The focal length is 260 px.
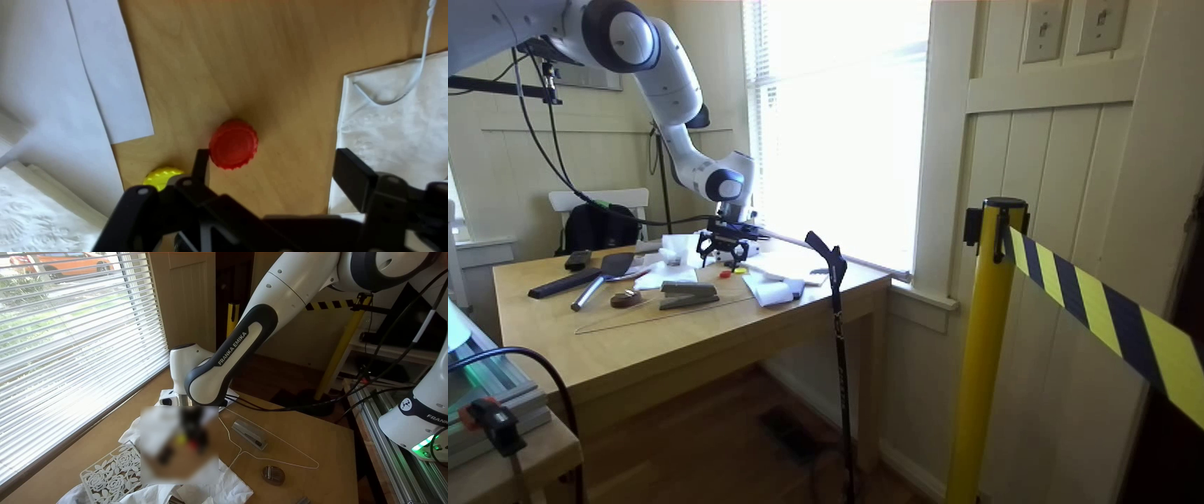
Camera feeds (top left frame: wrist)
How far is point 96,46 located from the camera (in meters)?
0.121

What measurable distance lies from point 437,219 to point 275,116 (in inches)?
3.74

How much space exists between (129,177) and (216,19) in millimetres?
106

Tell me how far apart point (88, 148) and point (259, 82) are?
0.104 meters

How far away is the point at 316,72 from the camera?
16.3cm

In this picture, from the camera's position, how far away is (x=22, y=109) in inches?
4.86

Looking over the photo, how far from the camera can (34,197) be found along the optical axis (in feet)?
0.443

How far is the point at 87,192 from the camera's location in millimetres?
153

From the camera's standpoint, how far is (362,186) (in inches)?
5.17

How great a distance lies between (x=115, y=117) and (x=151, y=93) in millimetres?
23

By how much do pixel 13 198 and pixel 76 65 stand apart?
0.078 m

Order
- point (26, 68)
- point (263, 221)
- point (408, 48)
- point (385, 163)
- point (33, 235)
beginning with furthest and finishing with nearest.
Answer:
1. point (385, 163)
2. point (408, 48)
3. point (33, 235)
4. point (26, 68)
5. point (263, 221)

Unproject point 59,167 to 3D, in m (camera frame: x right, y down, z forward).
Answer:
(-0.091, 0.022, 0.141)

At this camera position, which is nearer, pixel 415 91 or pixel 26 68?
pixel 26 68

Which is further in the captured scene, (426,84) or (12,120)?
(426,84)

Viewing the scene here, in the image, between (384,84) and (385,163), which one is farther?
(385,163)

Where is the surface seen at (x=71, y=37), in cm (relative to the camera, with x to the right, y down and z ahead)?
(-6.9, -4.1, 11.6)

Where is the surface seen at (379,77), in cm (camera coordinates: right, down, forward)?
(10.6, -3.4, 17.8)

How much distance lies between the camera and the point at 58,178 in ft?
0.471

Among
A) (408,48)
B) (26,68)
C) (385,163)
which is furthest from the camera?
(385,163)

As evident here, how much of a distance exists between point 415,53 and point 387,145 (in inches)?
2.96

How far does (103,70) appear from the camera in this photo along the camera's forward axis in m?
0.126

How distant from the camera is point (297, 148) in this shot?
18.7 centimetres
